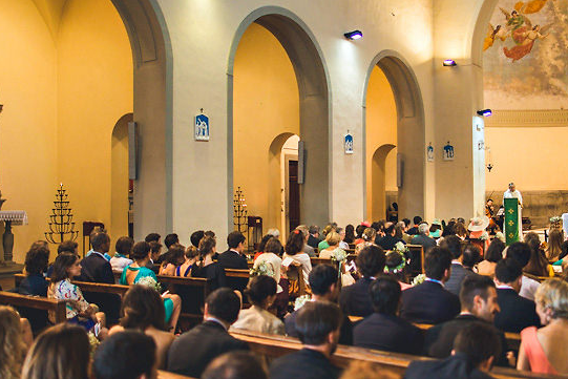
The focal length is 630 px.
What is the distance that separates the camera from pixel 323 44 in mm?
11528

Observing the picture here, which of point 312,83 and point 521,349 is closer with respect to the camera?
point 521,349

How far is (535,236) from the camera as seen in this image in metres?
6.29

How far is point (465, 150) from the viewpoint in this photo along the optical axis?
47.7ft

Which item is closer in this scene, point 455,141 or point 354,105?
point 354,105

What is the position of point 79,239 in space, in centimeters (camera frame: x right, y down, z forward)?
(-395, 98, 1254)

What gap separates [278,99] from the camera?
1507cm

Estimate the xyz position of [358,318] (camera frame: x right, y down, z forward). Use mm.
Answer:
(501, 864, 4186)

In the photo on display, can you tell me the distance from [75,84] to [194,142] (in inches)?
171

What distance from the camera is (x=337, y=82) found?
39.0 ft

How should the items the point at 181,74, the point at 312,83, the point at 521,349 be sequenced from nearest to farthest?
1. the point at 521,349
2. the point at 181,74
3. the point at 312,83

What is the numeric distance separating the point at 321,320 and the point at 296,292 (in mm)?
4229

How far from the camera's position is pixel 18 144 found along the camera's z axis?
459 inches

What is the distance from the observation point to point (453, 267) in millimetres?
5210

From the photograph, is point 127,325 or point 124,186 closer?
point 127,325

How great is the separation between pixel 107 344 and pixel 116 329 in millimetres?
1283

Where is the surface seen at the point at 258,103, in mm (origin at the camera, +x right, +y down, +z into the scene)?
(-577, -2016, 14813)

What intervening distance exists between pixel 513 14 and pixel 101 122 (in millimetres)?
12810

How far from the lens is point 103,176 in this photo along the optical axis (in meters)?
12.4

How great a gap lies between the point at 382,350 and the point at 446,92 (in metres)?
12.4

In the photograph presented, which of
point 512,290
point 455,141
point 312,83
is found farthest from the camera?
point 455,141

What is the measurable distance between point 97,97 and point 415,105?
6.86m

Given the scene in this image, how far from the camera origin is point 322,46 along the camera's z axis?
37.8 ft
